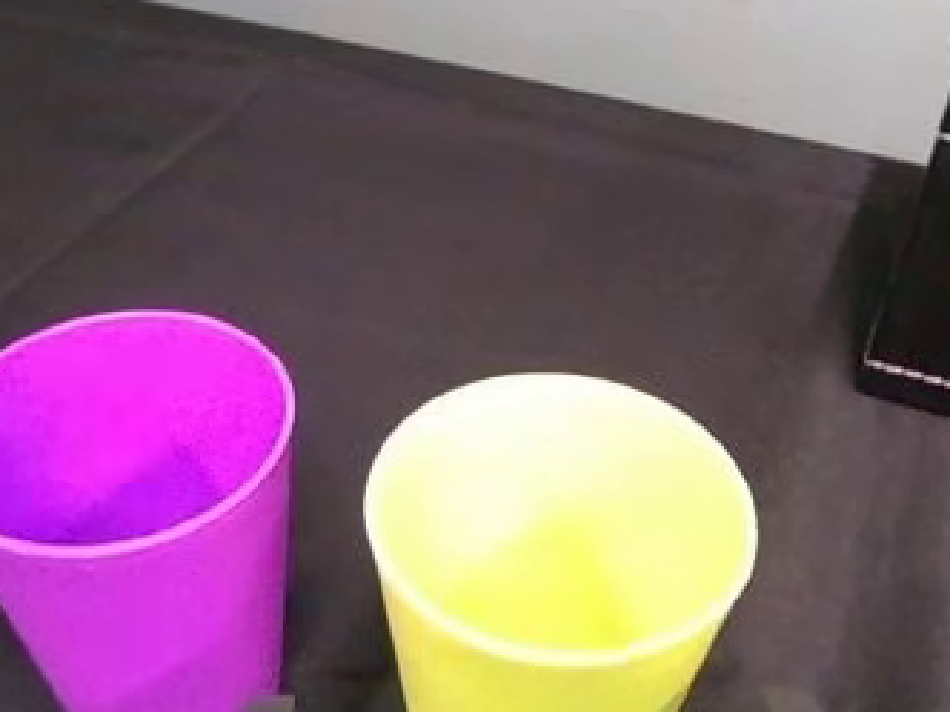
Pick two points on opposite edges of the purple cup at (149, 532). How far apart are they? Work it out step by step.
Real size ~ 5.8 cm
Edges: (8, 620), (288, 447)
Size in the image = sqrt((288 - 8)**2 + (620 - 447)**2) = 329 px
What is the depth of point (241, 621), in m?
0.21
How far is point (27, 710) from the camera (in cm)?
24.5
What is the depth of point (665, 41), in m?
0.73
